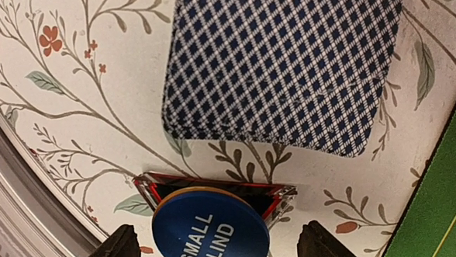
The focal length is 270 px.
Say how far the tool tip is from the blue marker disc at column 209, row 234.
0.5 centimeters
